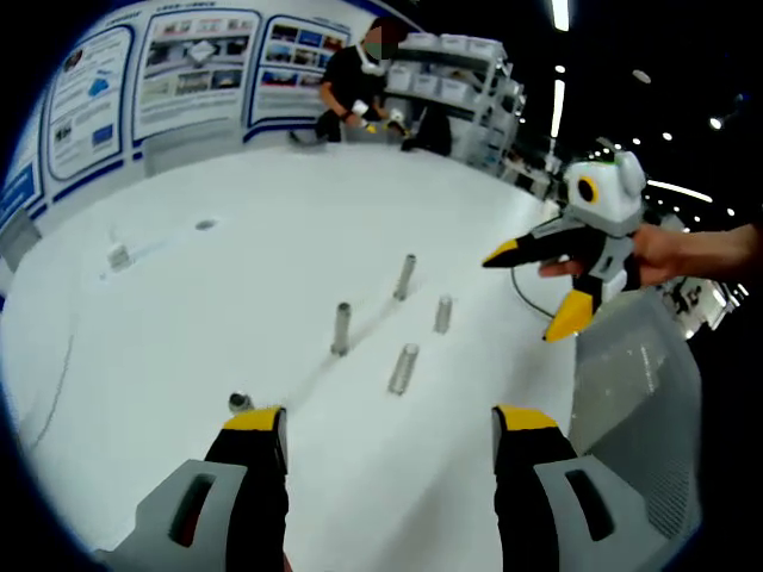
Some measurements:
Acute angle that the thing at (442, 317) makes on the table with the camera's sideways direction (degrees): 75°
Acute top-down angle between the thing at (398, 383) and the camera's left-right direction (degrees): 71°
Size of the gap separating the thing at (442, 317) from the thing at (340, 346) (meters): 0.102m
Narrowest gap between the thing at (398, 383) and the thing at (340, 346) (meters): 0.046m
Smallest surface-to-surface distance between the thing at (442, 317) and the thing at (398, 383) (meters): 0.039m
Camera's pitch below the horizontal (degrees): 38°
